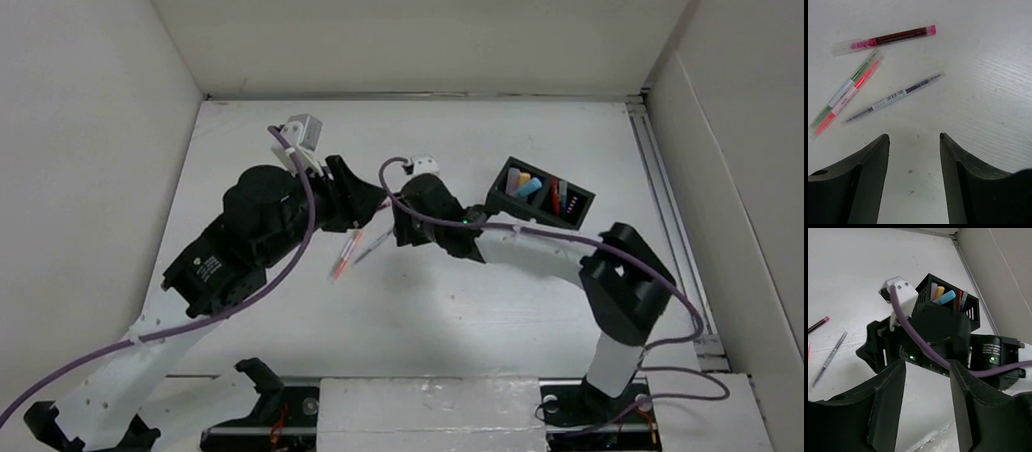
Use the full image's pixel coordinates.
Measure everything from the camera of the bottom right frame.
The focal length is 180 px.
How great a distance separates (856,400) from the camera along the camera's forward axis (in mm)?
69

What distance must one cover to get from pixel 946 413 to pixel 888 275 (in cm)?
46.3

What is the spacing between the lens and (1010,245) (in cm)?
70.6

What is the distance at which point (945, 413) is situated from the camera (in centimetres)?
52.8

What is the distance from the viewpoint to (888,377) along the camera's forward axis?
102mm

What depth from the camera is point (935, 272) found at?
712 mm

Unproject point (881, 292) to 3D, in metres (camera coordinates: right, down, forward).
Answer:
(-0.057, -0.072, 0.281)

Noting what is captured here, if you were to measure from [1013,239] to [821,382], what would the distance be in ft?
2.65

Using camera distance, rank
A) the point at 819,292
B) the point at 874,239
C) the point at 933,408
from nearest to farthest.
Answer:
the point at 819,292
the point at 933,408
the point at 874,239

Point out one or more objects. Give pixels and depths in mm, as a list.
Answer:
- organizer (953,303): 510 mm

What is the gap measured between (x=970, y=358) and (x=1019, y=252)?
640 millimetres

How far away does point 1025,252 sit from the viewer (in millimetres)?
668

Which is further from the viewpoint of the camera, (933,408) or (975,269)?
(975,269)

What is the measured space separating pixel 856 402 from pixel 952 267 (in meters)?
0.80

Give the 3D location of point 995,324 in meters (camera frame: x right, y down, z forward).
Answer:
(0.351, -0.074, 0.828)

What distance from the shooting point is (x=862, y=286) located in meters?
0.54

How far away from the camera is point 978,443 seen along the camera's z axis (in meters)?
0.07

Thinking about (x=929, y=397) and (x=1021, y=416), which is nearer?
(x=1021, y=416)
